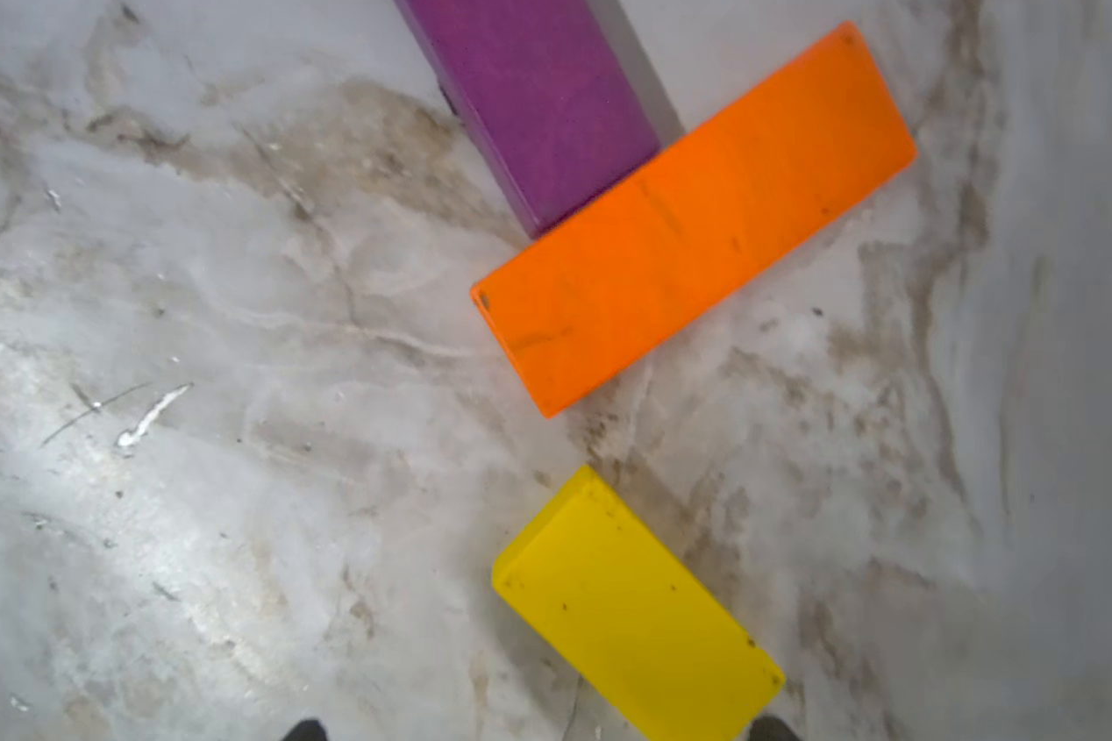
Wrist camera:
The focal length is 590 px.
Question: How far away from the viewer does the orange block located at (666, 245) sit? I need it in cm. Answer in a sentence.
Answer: Relative to the camera, the orange block located at (666, 245) sits at a depth of 11.4 cm.

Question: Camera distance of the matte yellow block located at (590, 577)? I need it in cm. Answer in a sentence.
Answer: In this image, the depth of the matte yellow block located at (590, 577) is roughly 11.9 cm.

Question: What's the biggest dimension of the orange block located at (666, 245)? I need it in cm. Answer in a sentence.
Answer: Measured end to end, the orange block located at (666, 245) is approximately 8.8 cm.

